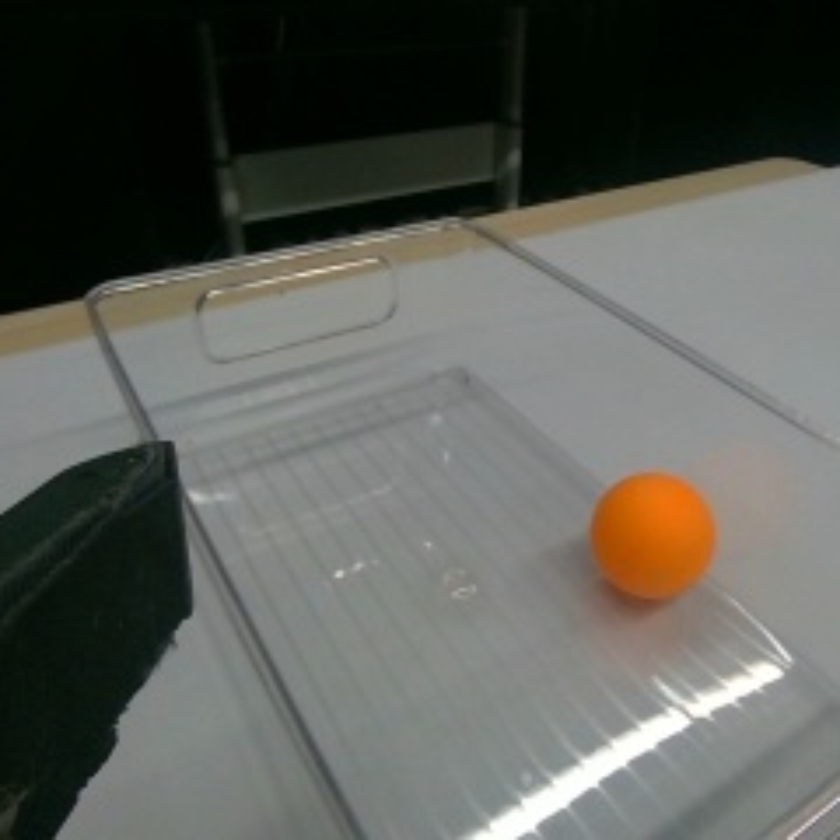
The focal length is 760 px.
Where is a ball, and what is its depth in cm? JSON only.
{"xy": [656, 533], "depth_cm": 23.6}
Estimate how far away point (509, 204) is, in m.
2.07
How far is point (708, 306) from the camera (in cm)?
45.7
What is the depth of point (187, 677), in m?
0.23
